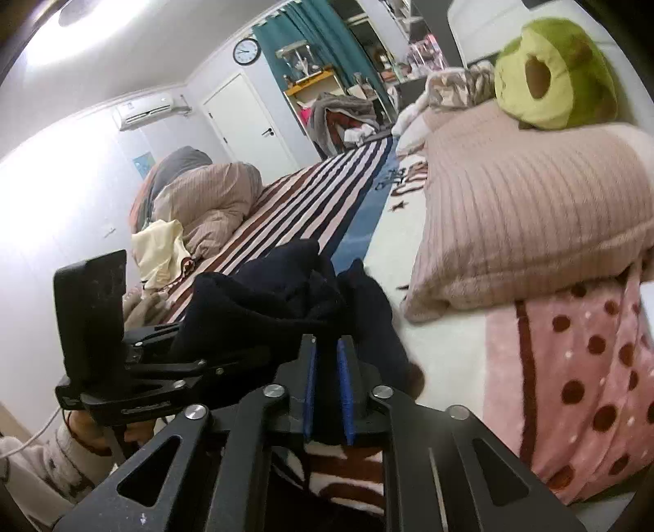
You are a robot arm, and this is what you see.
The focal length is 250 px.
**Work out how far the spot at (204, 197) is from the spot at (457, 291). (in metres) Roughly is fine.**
0.93 metres

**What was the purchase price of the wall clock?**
The price of the wall clock cannot be determined from the photo.

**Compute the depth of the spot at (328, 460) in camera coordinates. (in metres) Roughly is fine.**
0.17 metres

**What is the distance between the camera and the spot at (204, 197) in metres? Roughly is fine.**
0.86 metres

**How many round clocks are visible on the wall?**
One clock.

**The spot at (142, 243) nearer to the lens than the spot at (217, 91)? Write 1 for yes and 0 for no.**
1

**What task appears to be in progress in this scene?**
Dark fabric on a bed appears to be being handled with grippers, possibly to fold or tidy it.

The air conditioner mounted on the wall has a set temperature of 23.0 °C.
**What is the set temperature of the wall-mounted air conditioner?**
The set temperature of the air conditioner is 23.0 °C.

